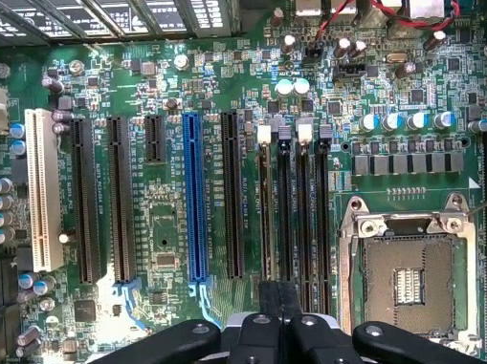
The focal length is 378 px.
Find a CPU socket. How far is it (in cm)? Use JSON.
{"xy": [411, 274], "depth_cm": 21.0}
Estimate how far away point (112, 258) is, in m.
0.213
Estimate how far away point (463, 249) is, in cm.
21.0
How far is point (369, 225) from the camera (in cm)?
20.6
